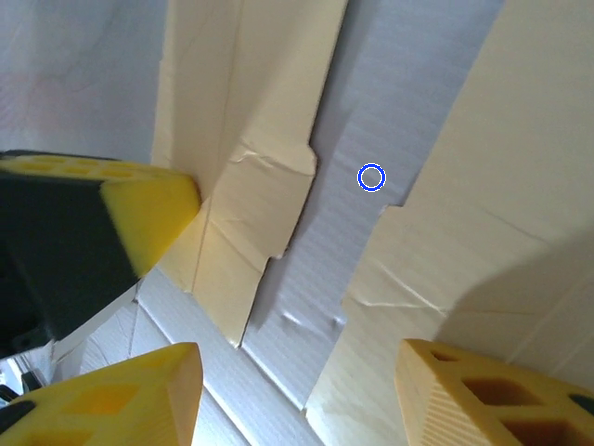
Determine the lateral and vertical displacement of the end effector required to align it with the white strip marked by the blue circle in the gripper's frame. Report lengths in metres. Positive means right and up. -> 0.020, 0.040
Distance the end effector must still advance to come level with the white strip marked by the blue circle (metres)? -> 0.027
